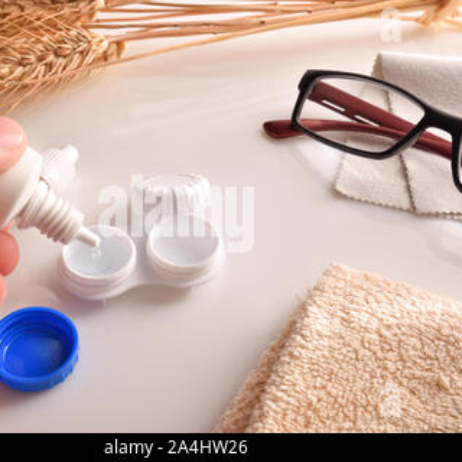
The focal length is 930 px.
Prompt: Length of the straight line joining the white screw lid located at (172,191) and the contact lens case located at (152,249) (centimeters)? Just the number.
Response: 2.6

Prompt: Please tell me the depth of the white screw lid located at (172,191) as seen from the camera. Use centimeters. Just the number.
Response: 34.3

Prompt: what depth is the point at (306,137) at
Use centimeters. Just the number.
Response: 39.3

